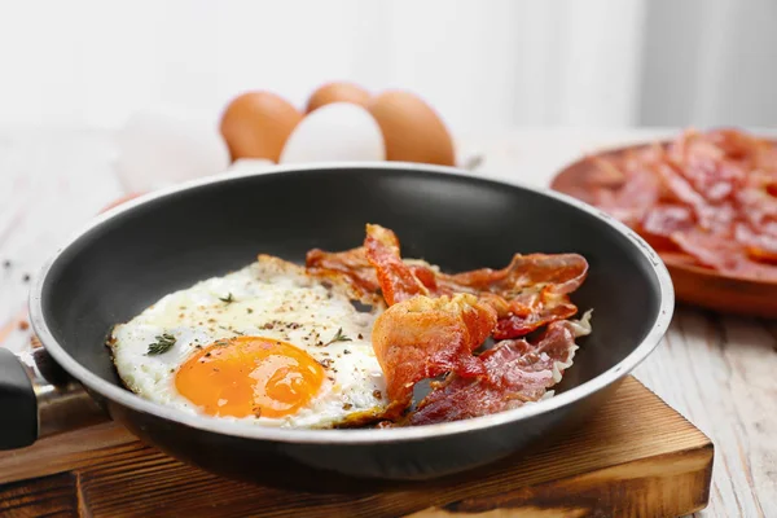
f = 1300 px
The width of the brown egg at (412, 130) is 38 millimetres.
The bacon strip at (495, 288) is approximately 29 millimetres in width.
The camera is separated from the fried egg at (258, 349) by 483 millimetres.
